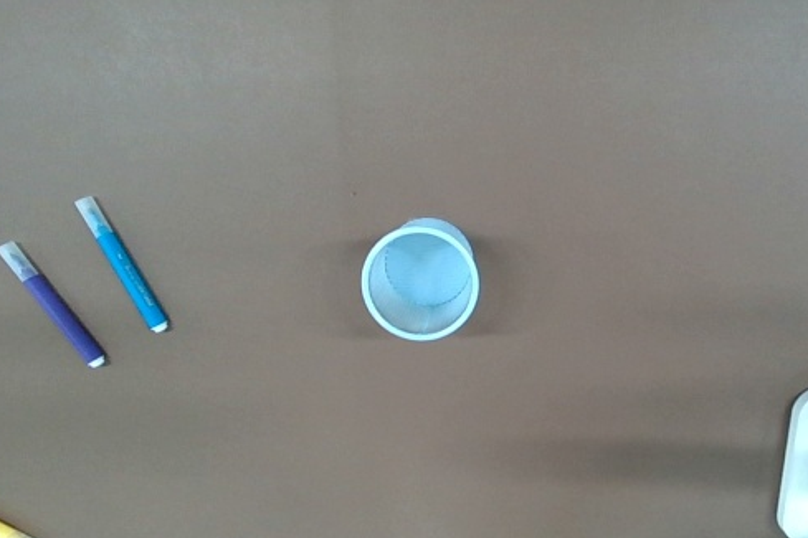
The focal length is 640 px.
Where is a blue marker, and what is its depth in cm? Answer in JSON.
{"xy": [114, 251], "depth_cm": 57.0}
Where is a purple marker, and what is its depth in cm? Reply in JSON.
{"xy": [35, 281], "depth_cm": 57.7}
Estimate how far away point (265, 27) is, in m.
0.528
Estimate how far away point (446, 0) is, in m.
0.523
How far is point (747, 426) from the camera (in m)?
0.631
